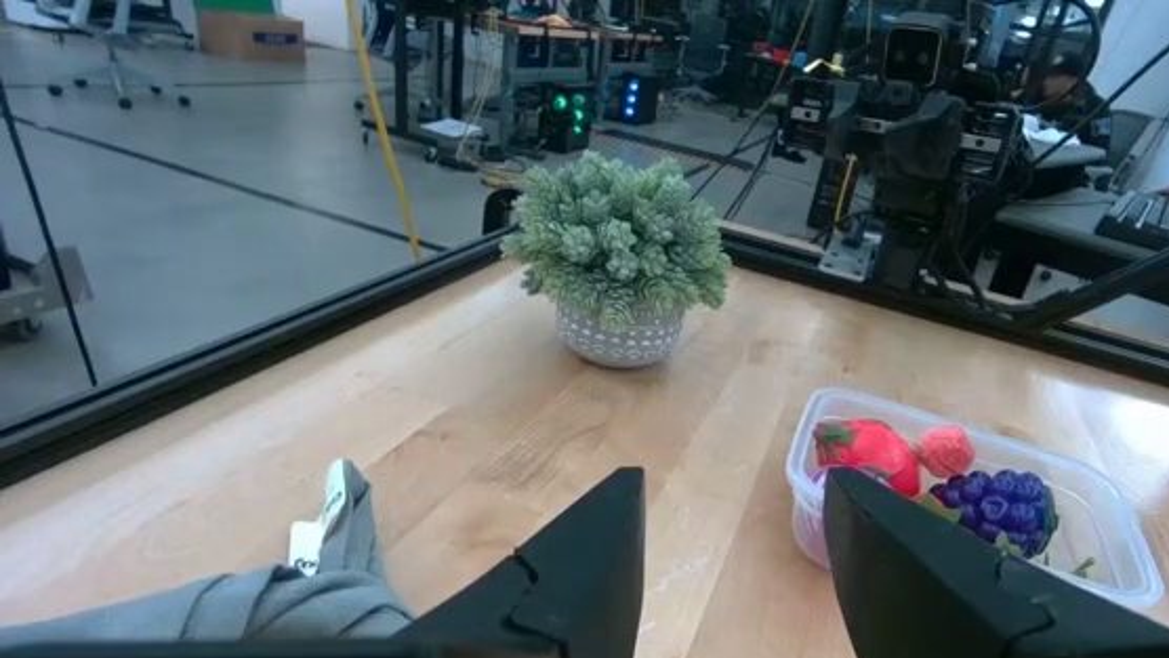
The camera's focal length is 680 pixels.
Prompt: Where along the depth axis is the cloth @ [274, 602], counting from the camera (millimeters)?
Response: About 238 mm from the camera.

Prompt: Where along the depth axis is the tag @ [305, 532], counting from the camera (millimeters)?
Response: About 298 mm from the camera.

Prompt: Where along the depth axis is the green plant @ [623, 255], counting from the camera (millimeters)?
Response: About 419 mm from the camera.

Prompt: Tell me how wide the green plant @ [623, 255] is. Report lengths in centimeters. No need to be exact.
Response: Close to 13 cm.

